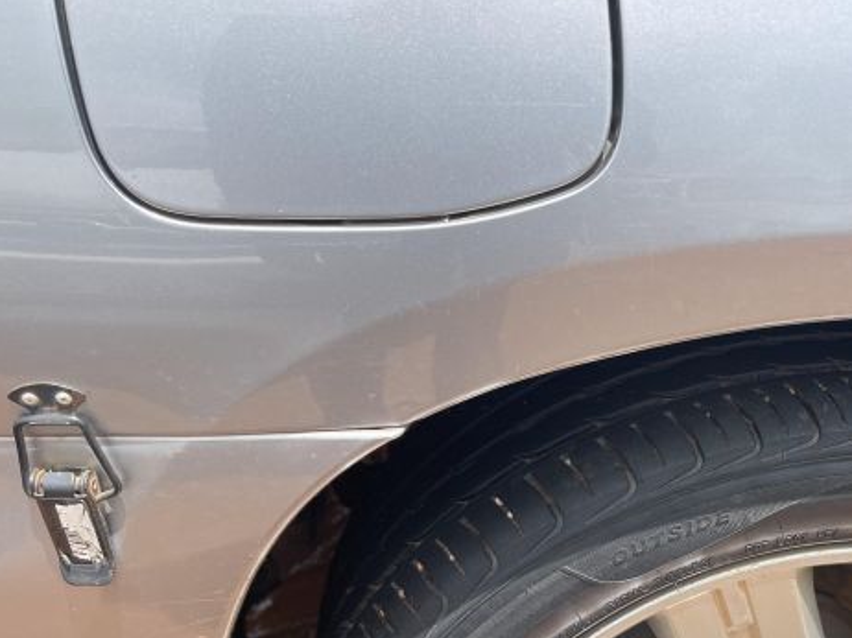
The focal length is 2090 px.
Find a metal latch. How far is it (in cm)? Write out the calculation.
Location: (67, 478)
Edge pixels: (39, 382), (96, 583)
Size in the image = √((96 - 39)² + (583 - 382)²) = 209 px
True size ≈ 13.2 cm
Depth = focal length · true size / size in the image = 2090 · 13.2 / 209 = 132.0 cm
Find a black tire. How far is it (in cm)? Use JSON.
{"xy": [683, 509], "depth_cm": 140.3}
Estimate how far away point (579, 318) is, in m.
1.301
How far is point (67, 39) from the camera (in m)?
1.216
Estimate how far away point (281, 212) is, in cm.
125.2
